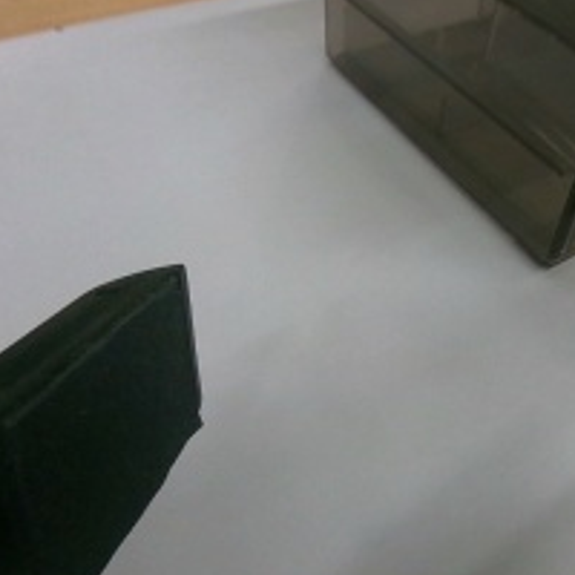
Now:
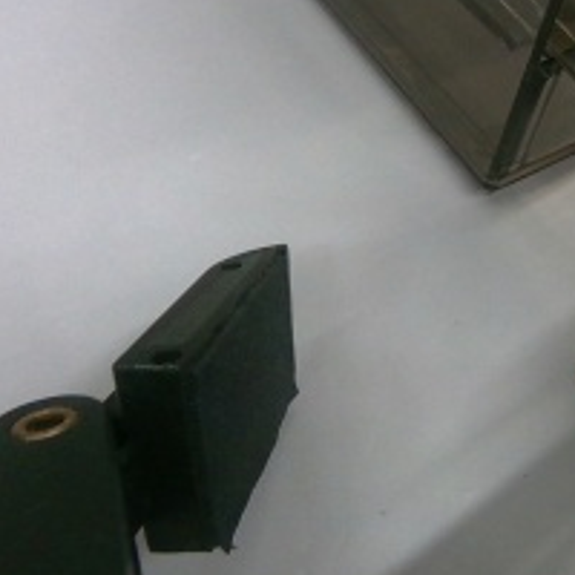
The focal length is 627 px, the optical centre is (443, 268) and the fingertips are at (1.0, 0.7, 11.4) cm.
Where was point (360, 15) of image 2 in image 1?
[445, 152]
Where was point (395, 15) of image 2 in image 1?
[473, 153]
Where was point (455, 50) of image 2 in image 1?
[513, 172]
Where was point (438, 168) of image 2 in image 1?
[508, 253]
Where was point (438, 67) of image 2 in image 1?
[503, 185]
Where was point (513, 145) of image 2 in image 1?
[563, 236]
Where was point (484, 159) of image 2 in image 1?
[543, 246]
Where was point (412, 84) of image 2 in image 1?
[485, 198]
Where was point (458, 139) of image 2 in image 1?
[522, 233]
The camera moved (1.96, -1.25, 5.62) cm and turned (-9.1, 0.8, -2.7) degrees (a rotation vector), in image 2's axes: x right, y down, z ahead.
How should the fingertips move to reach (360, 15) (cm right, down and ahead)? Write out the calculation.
Same point in image 1: (445, 152)
Lens distortion: small
Corrected for the turn = (445, 152) rotated by (9.1, -0.8, 2.7) degrees = (444, 45)
Parallax in x = 444 − 360 = 84 px
Pixels from centre = 444 − 443 = 1 px
Depth = (focal length × move right − pixels from centre × move ahead) / parallax = (627 × 1.96 − 1 × 5.62) / 84 = (1228.92 − 5.62) / 84 = 1223.3 / 84 = 14.6 cm
Right of the camera = (x − centre x) × depth / focal length = (360 − 443) × 14.6 / 627 = -1.9 cm
Down from the camera = (y − centre y) × depth / focal length = (15 − 268) × 14.6 / 627 = -5.9 cm
From the fingertips = (right, down, depth) − fingertips = (-1.9, -5.9, 14.6) − (1.0, 0.7, 11.4) = (-2.9, -6.6, 3.2) cm
Between the fingers? no
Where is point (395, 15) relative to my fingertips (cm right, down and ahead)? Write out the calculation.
Same point in image 1: (473, 153)
Lens distortion: small
Corrected for the turn = (473, 153) rotated by (9.1, -0.8, 2.7) degrees = (473, 48)
Parallax in x = 473 − 395 = 78 px
Pixels from centre = 473 − 443 = 30 px
Depth = (focal length × move right − pixels from centre × move ahead) / parallax = (627 × 1.96 − 30 × 5.62) / 78 = (1228.92 − 168.6) / 78 = 1060.32 / 78 = 13.6 cm
Right of the camera = (x − centre x) × depth / focal length = (395 − 443) × 13.6 / 627 = -1.0 cm
Down from the camera = (y − centre y) × depth / focal length = (15 − 268) × 13.6 / 627 = -5.5 cm
From the fingertips = (right, down, depth) − fingertips = (-1.0, -5.5, 13.6) − (1.0, 0.7, 11.4) = (-2.0, -6.2, 2.2) cm
Between the fingers? no
